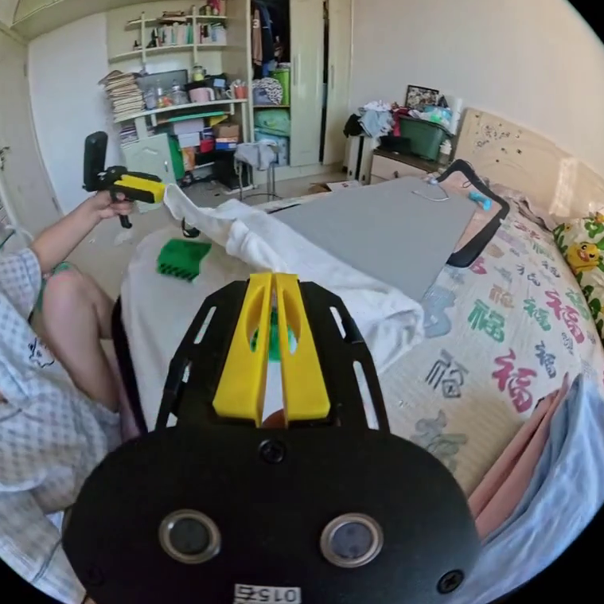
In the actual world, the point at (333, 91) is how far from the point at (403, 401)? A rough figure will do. 2.7 meters.
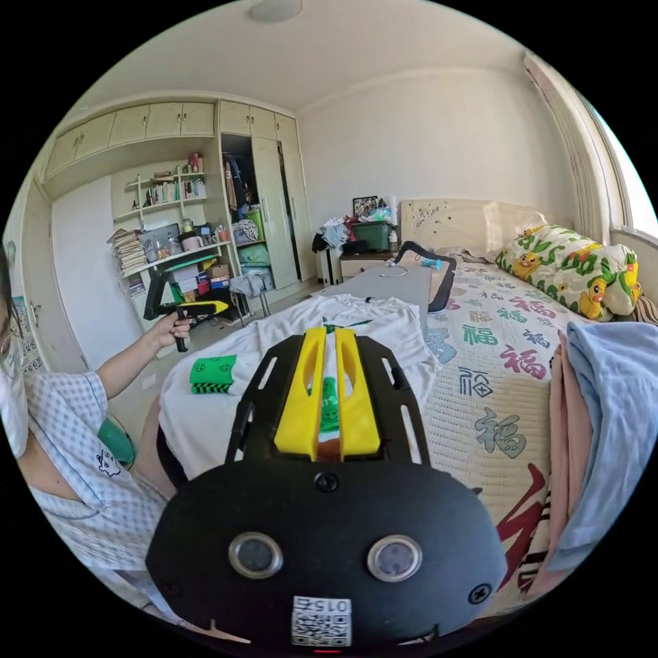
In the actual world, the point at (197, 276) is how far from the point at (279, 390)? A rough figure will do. 2.3 meters.
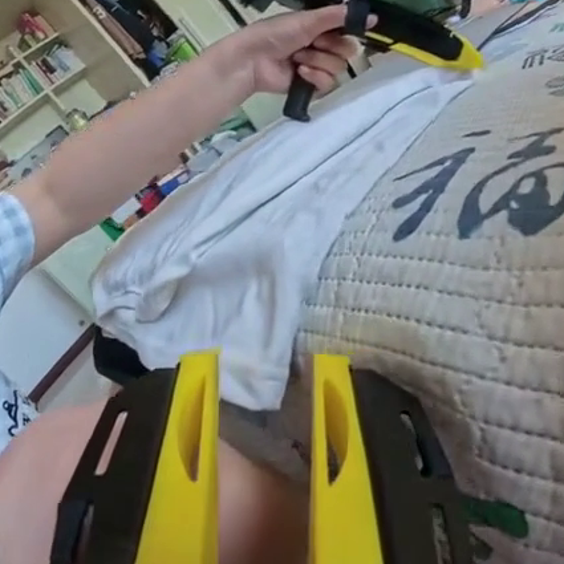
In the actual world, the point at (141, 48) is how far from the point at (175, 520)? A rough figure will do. 2.6 meters.
